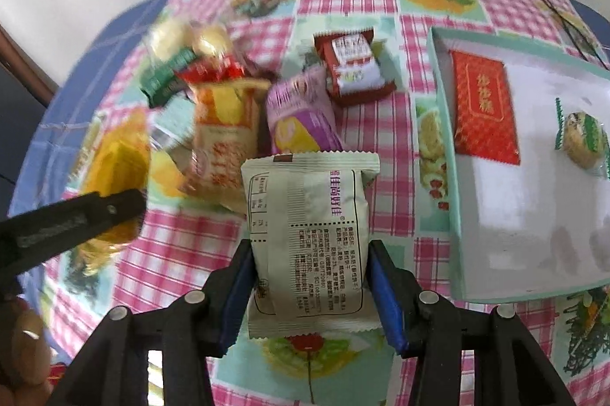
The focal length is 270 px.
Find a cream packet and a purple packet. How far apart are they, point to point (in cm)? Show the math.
Cream packet: at (310, 234), depth ≈ 10.9 cm
Purple packet: at (299, 116), depth ≈ 17.7 cm
Difference in the image plane ≈ 6.4 cm
Depth difference = 17.7 - 10.9 = 6.8 cm
Total distance = sqrt(difference in the image plane^2 + depth difference^2) = sqrt(6.4^2 + 6.8^2) = 9.3 cm
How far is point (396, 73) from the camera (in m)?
0.23
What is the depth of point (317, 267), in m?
0.11
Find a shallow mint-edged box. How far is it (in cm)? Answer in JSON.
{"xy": [538, 216], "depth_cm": 14.9}
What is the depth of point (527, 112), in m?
0.18
